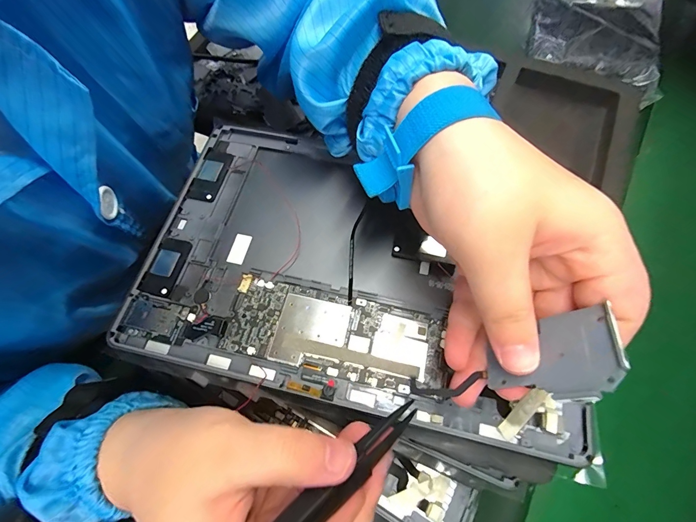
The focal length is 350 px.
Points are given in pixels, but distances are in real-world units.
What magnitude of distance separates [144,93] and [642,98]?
0.485m

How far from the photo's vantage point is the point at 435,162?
0.143 m

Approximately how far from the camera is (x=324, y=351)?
192 mm

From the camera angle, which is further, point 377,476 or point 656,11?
point 656,11

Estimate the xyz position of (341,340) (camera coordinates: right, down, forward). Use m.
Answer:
(-0.004, 0.044, 0.195)

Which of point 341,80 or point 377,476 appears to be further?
point 341,80

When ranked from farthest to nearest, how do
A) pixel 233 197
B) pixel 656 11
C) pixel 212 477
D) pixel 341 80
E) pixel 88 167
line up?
pixel 656 11 > pixel 233 197 > pixel 341 80 > pixel 88 167 > pixel 212 477

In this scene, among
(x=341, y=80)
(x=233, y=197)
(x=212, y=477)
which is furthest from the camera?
(x=233, y=197)

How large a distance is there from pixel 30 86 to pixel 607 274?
240 mm

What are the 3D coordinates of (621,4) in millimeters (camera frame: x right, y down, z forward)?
(351, -330, 451)

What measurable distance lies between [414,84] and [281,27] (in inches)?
4.89

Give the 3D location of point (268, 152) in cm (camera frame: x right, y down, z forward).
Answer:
(-5.8, -7.9, 25.5)

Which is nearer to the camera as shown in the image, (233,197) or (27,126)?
(27,126)

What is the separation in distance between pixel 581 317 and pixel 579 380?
24 mm

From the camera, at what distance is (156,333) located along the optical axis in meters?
0.200

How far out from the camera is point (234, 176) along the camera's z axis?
0.247 meters

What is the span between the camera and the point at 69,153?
0.167 meters

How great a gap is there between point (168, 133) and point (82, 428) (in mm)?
201

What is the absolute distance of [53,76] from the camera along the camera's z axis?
0.146 m

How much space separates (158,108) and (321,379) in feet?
0.713

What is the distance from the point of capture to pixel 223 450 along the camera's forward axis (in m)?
0.136

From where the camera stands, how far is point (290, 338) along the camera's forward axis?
19.5cm

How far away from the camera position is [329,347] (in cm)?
19.3
